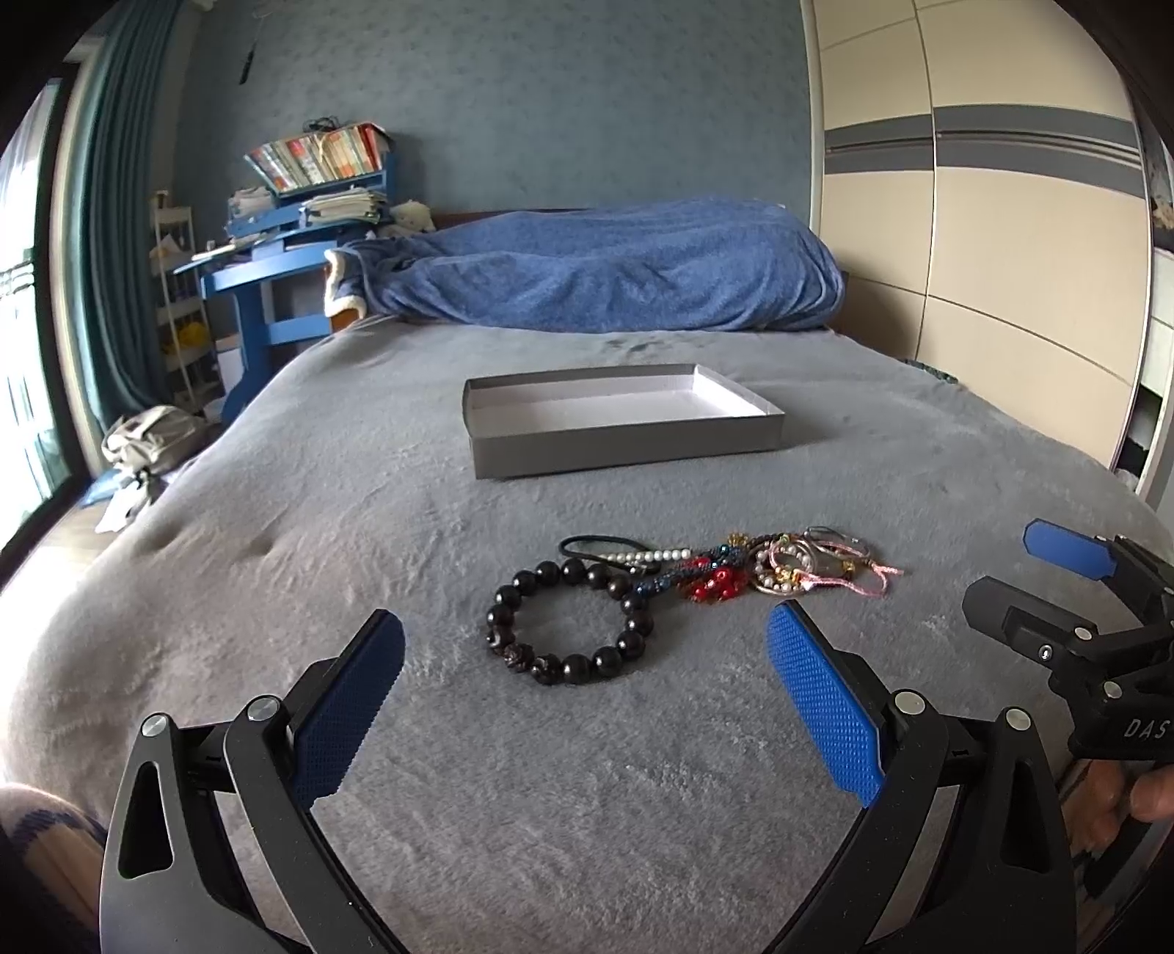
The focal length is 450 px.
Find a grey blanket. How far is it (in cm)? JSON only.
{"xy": [666, 806], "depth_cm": 13.2}
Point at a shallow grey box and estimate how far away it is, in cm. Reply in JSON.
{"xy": [679, 428], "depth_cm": 37.1}
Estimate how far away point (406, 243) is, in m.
1.187
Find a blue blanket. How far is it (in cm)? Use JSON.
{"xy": [698, 263], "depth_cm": 107.5}
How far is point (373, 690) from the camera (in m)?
0.087
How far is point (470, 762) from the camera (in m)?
0.150
